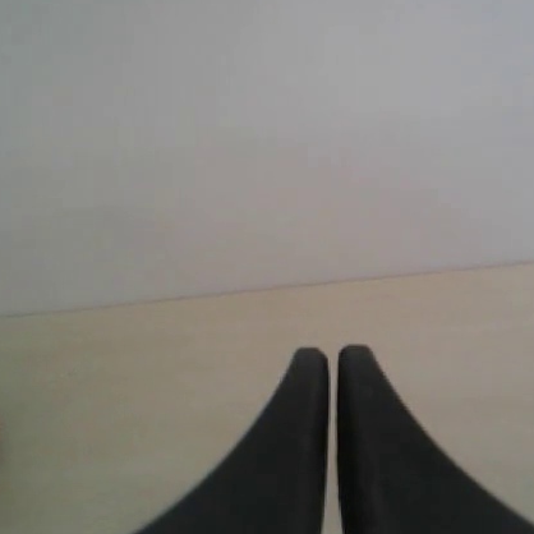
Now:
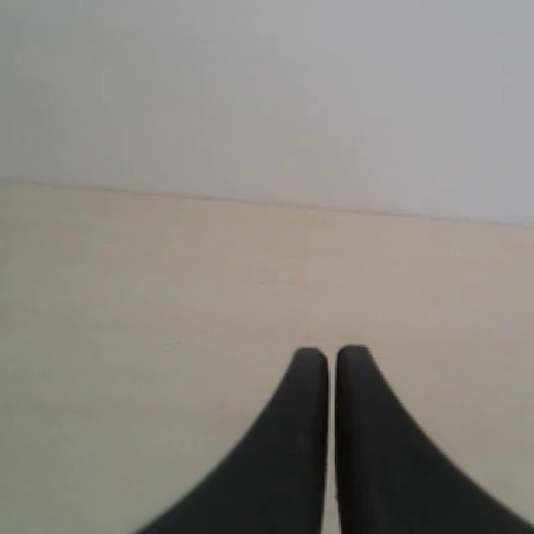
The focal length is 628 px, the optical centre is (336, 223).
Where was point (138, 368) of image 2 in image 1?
hidden
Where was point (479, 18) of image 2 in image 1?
out of view
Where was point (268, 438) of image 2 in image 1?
on the gripper
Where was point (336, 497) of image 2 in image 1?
on the gripper
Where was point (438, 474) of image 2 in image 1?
on the gripper
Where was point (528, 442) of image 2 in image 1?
out of view
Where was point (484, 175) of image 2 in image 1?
out of view
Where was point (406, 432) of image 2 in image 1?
on the gripper
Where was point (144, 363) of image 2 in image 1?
hidden
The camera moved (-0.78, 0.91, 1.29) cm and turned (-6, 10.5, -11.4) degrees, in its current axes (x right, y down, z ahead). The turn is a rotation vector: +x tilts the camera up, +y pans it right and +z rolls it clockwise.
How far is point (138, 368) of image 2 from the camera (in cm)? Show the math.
Same point in image 1: hidden, so can't triangulate
Estimated depth ≈ 43.5 cm
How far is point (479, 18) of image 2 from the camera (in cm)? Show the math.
Same point in image 1: out of view, so can't triangulate
Estimated depth ≈ 60.6 cm
